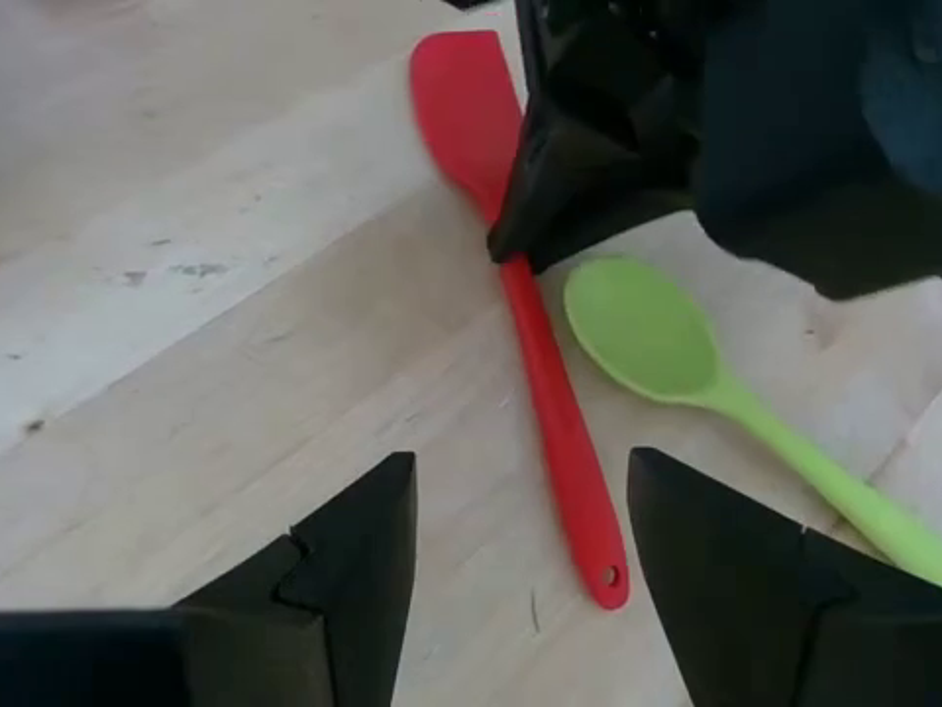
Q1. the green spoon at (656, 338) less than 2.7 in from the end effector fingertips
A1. no

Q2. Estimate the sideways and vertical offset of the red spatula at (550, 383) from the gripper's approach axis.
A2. Move 0.7 in right and 0.8 in down.

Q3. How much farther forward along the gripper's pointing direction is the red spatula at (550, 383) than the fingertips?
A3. Close to 3.6 in.

